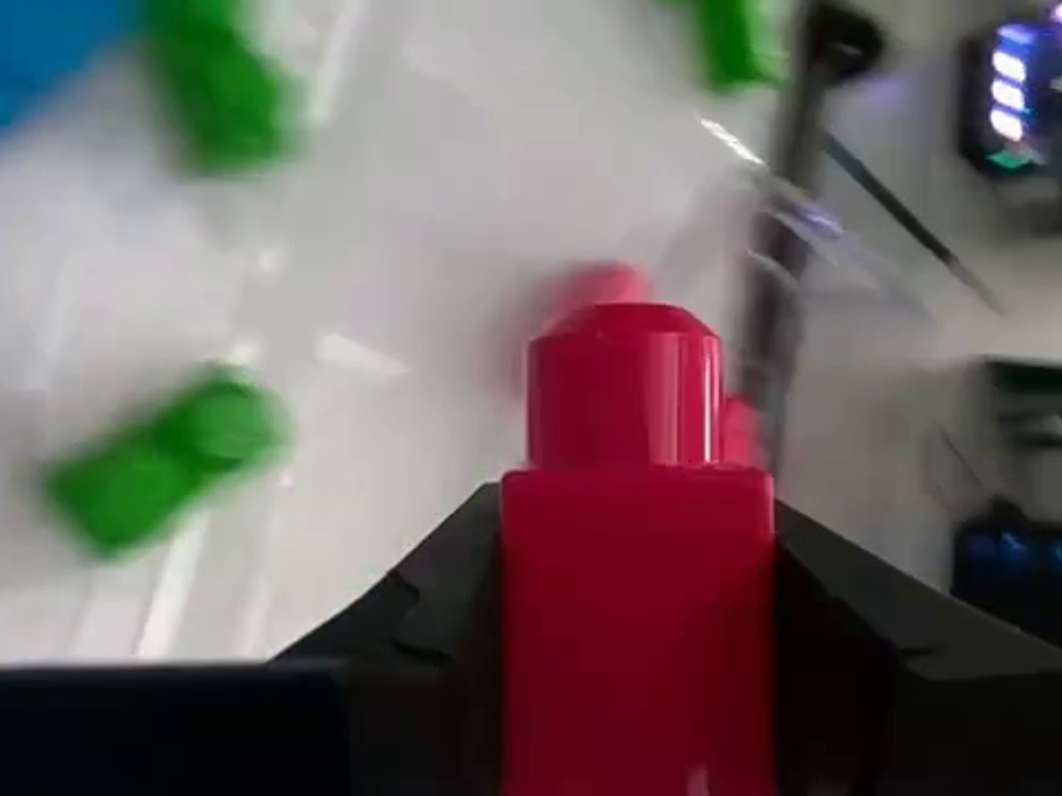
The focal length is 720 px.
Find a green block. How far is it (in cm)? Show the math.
Location: (211, 438)
Edges: (142, 419), (194, 503)
Apparent size = √((194 − 142)² + (503 − 419)²) = 99 px
True size ≈ 2.8 cm
Distance = focal length × true size / apparent size = 720 × 2.8 / 99 = 20.4 cm
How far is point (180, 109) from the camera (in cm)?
23.0
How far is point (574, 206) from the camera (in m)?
0.339
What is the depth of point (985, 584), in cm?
233.5
